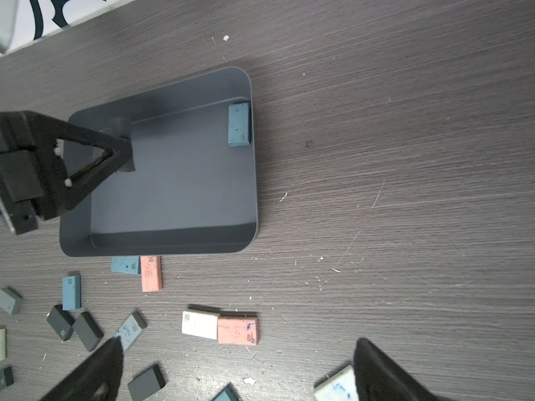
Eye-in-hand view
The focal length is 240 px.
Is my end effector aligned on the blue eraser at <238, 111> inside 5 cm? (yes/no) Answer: no
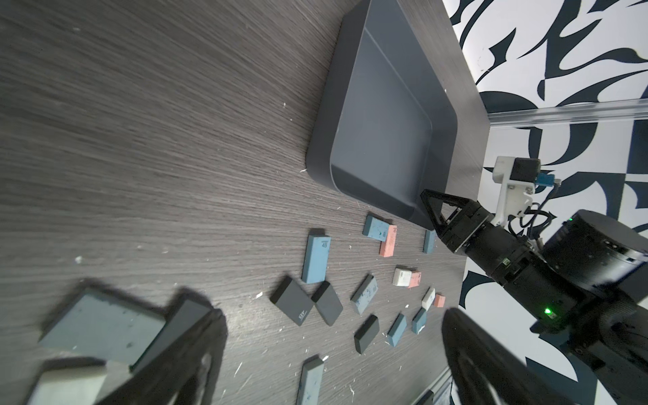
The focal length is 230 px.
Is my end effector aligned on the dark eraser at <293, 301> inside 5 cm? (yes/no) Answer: no
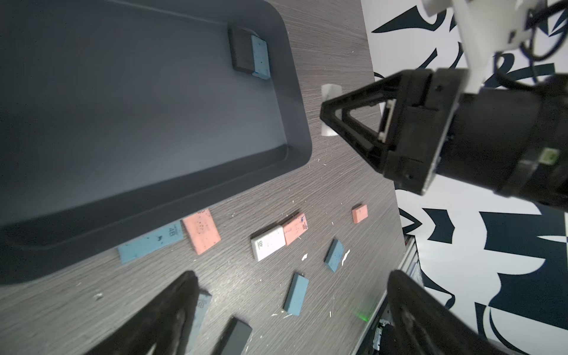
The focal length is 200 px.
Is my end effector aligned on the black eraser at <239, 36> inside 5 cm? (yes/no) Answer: no
